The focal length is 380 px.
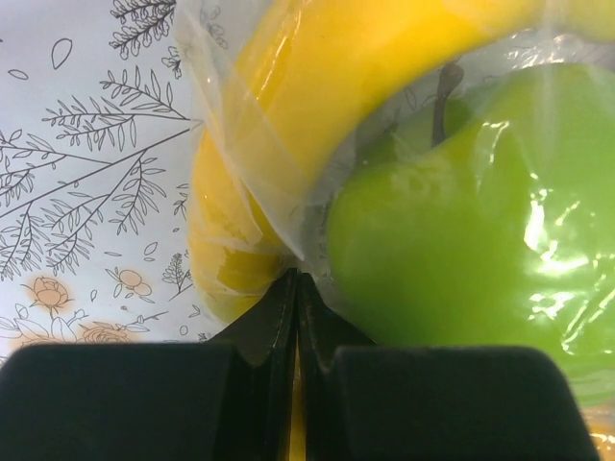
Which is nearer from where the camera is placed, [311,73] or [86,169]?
[311,73]

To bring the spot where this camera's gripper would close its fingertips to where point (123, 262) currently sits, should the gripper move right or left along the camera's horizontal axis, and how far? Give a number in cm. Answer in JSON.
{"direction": "left", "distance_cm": 7.6}

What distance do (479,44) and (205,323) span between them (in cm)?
15.6

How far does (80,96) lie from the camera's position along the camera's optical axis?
4.87 inches

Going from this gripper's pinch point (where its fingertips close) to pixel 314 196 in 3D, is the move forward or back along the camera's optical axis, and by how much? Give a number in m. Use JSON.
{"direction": "back", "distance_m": 0.018}

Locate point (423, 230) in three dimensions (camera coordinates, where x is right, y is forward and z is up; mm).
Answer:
(36, 110, 1)

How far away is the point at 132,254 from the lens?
0.526 ft

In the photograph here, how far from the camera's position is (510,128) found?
0.104 metres

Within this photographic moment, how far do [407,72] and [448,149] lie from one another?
2.5 centimetres

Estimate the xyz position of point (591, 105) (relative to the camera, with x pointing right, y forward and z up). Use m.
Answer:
(0.077, 0.099, 0.034)

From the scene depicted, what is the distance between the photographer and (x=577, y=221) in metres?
0.102

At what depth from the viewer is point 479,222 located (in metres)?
0.107

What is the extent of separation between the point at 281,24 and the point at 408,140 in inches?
1.99

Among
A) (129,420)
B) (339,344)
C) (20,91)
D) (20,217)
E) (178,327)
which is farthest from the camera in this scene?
(178,327)

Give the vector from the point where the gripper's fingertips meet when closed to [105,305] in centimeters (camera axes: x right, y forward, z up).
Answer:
(-9.2, 3.0, -1.7)

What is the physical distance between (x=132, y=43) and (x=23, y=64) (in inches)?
1.50

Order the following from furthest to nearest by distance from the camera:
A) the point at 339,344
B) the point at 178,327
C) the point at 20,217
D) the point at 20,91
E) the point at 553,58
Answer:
the point at 178,327
the point at 20,217
the point at 20,91
the point at 553,58
the point at 339,344

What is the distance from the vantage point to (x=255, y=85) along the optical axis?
11.1cm

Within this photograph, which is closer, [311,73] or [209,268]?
[311,73]

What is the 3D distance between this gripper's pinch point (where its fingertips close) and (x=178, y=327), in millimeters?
74

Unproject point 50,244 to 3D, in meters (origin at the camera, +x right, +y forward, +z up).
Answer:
(-0.108, 0.161, -0.004)

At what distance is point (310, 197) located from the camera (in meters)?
0.131

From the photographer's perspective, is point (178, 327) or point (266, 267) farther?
point (178, 327)

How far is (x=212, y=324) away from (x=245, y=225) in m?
0.071

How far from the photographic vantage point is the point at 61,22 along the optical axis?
0.366 feet

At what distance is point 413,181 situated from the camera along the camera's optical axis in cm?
11.2

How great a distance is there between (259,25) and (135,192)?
0.077m
